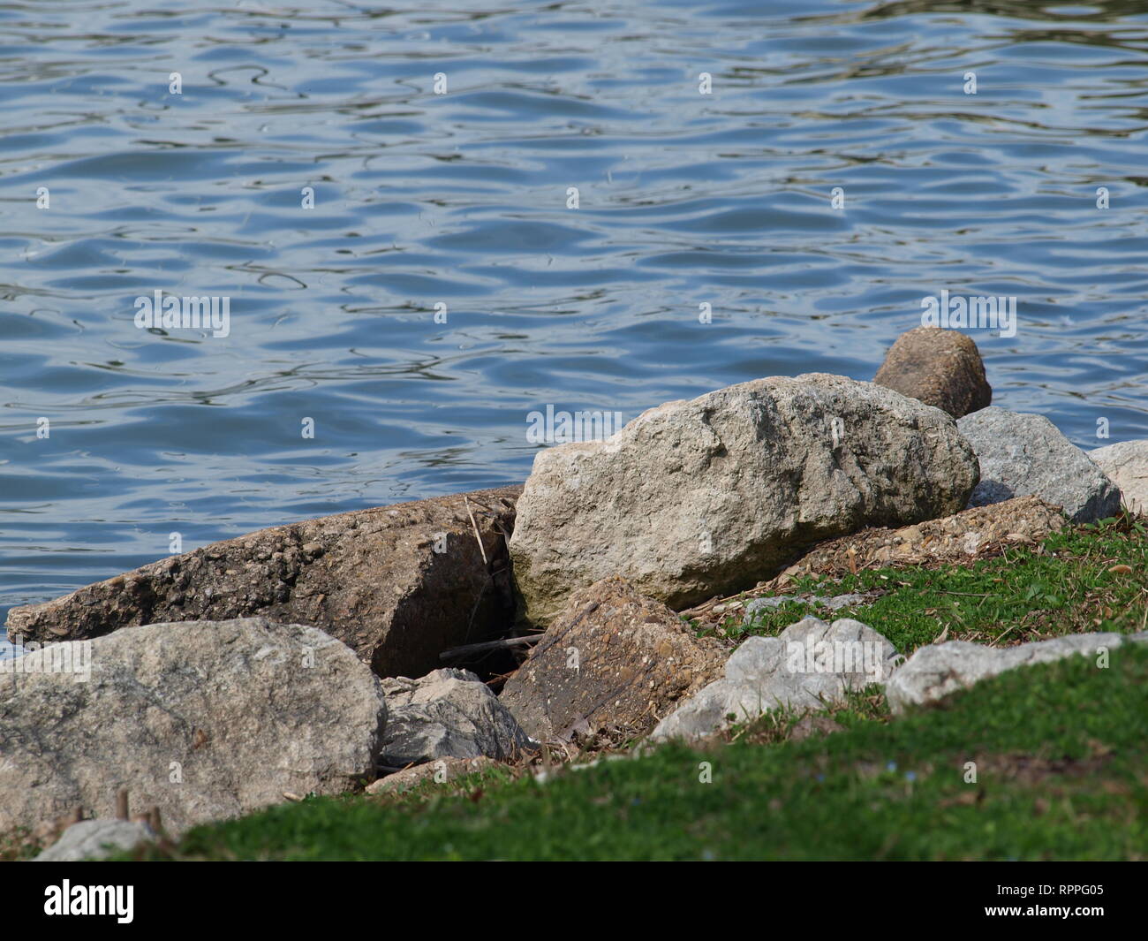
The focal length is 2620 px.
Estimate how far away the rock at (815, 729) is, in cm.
977.3
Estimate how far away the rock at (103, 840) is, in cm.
762.9
